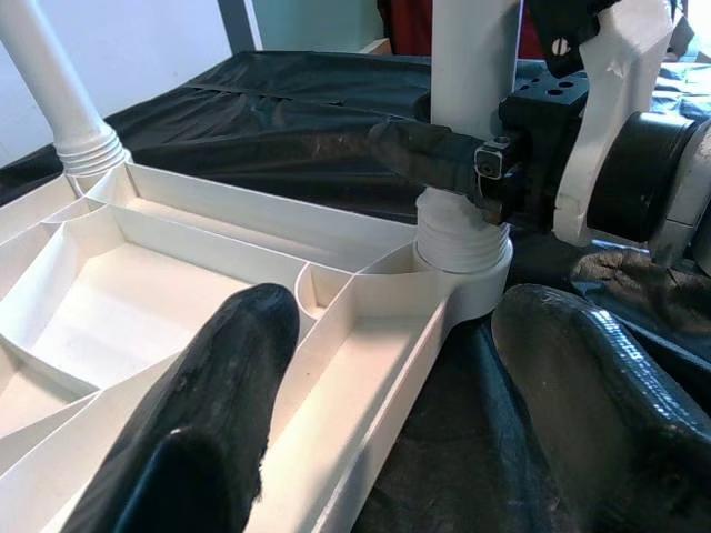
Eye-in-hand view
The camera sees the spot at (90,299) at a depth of 30.3 cm.
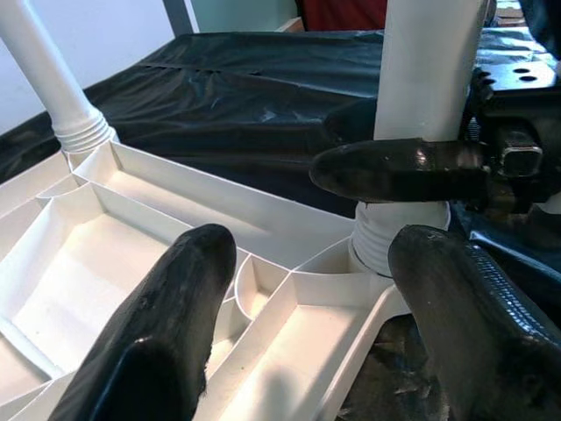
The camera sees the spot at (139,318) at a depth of 6.0 cm.
